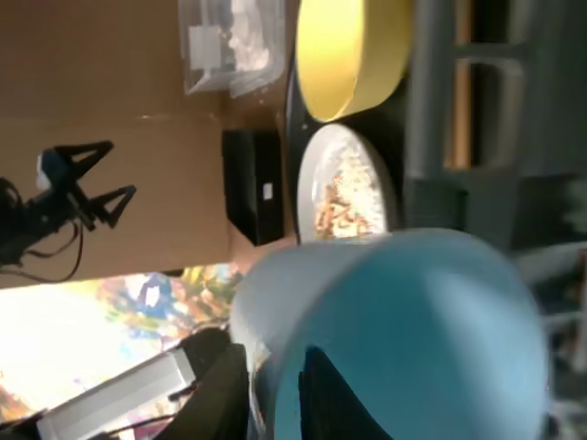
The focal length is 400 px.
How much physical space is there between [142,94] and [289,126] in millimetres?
573

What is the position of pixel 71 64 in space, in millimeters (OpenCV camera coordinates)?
(-494, -347, 848)

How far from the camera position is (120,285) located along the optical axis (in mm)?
2578

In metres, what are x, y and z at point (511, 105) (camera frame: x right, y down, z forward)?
(0.076, -0.040, 0.142)

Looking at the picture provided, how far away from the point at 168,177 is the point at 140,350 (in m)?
2.106

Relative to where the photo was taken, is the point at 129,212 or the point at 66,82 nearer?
the point at 66,82

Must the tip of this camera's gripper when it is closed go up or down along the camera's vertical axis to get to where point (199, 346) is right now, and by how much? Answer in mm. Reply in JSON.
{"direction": "down", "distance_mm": 142}

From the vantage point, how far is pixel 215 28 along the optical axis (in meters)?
0.769

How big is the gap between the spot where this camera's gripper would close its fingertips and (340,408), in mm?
34

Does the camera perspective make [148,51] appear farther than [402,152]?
Yes

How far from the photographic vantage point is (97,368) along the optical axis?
2589 millimetres

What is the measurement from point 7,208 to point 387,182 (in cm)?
50.5

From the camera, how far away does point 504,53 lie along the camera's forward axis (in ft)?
0.452

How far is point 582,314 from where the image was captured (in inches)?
6.75

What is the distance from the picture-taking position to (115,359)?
103.45 inches

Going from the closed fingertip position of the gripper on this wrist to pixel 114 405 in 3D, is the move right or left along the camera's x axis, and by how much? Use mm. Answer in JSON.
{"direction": "left", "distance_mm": 229}

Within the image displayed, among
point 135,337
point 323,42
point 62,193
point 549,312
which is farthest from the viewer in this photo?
point 135,337

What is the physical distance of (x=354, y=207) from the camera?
38.0 cm

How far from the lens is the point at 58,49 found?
0.833 m

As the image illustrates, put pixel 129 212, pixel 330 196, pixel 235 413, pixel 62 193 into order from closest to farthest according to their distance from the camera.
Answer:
1. pixel 235 413
2. pixel 330 196
3. pixel 62 193
4. pixel 129 212

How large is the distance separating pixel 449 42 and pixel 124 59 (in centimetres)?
93.1

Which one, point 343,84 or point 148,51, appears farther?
point 148,51

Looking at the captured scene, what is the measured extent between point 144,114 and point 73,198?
44.8 centimetres

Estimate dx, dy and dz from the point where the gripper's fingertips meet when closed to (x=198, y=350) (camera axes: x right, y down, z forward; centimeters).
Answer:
(-12.7, 14.6, 45.0)

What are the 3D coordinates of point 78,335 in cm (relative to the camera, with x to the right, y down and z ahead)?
(-140.6, 75.7, 251.1)

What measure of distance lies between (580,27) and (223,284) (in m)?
2.842

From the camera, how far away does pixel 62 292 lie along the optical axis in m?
2.437
